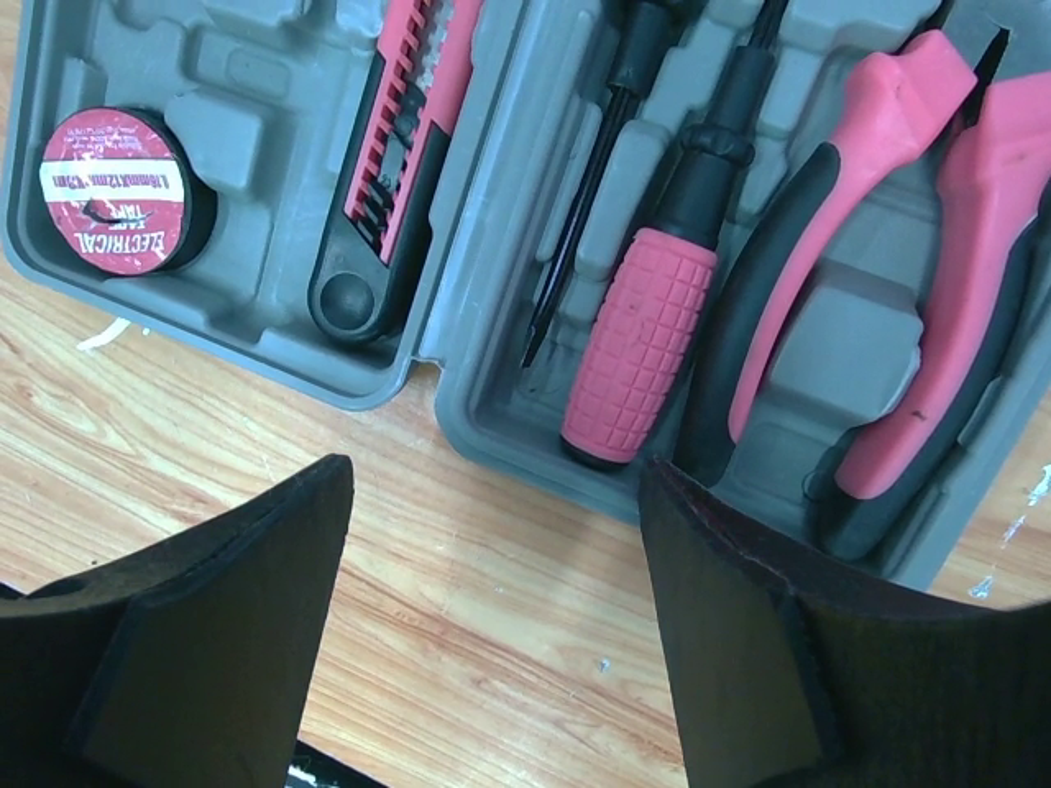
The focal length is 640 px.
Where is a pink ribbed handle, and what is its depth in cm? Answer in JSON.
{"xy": [647, 319], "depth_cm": 14.2}
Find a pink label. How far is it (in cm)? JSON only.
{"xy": [110, 176], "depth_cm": 16.5}
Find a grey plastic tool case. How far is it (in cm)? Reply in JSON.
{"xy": [253, 81], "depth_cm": 16.7}
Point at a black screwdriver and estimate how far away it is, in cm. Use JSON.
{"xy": [654, 23], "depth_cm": 13.5}
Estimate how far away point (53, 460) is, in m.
0.212
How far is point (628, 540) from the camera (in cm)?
18.0
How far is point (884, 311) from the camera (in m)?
0.137
